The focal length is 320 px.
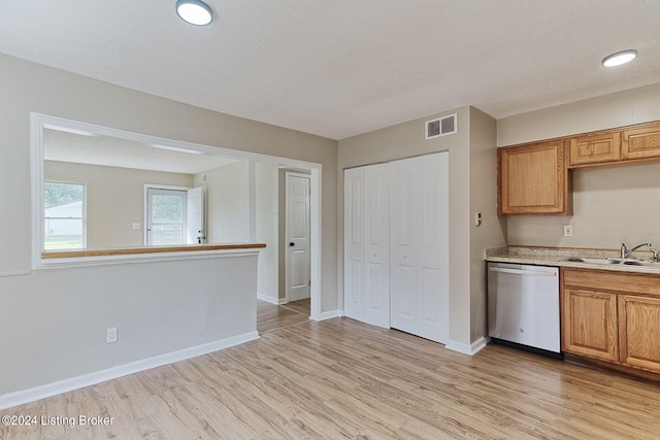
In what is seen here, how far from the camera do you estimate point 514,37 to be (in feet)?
6.72

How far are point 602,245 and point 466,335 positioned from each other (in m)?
1.60

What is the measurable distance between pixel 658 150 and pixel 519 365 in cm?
218

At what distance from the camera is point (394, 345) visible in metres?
3.46

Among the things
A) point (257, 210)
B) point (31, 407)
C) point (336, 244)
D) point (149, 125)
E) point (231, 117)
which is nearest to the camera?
point (31, 407)

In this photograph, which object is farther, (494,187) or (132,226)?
(132,226)

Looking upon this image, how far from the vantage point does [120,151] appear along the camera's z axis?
16.4ft

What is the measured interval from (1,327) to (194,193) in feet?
15.3

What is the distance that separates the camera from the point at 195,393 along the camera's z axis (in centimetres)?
250

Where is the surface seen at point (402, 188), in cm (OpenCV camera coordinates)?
(86, -38, 385)

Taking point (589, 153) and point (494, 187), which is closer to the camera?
point (589, 153)

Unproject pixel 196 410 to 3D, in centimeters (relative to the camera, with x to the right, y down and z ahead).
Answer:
(-93, 133, 227)

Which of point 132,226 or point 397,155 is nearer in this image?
point 397,155

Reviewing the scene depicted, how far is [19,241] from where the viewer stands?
236 centimetres

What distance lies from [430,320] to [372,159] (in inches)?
80.9

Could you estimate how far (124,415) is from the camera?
2.20 meters

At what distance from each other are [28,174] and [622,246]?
16.5ft

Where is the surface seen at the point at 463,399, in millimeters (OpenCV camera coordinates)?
(978, 1315, 2381)

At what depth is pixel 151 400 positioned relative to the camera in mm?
2393

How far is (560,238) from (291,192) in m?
3.72

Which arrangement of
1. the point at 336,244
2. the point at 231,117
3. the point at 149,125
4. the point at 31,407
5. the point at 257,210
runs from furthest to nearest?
the point at 257,210 → the point at 336,244 → the point at 231,117 → the point at 149,125 → the point at 31,407

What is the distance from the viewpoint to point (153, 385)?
8.55ft

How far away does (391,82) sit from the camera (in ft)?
8.90
